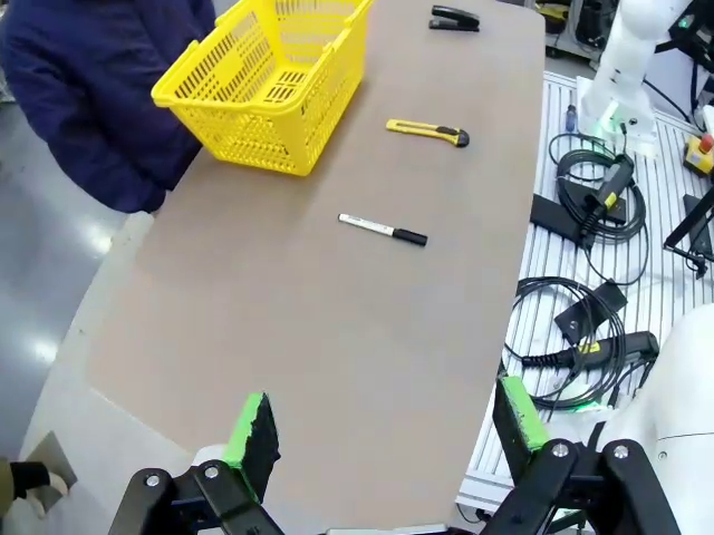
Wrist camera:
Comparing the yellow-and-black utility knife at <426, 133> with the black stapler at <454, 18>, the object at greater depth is the black stapler.
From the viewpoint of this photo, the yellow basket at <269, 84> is 75.3 centimeters away.
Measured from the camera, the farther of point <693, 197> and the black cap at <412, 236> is point <693, 197>.
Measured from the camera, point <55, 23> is 46.8 centimeters away.
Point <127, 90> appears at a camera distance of 63.5 centimeters.
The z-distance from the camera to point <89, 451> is 134.4 centimeters.
